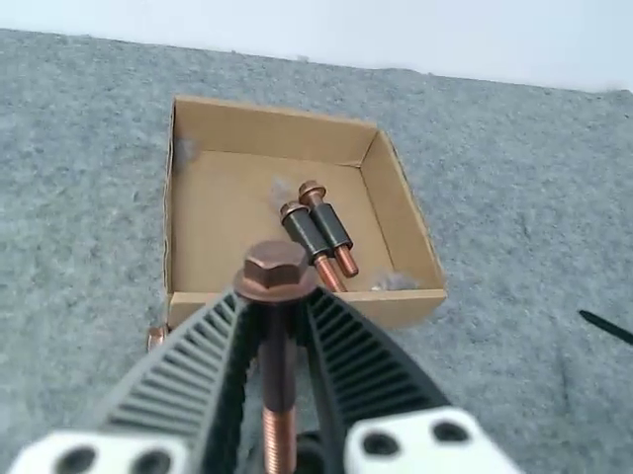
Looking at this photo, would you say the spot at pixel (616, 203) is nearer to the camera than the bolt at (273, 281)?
no

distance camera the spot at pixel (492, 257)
0.342 metres

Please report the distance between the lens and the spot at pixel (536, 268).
0.346 metres

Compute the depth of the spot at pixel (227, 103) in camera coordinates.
0.299 metres

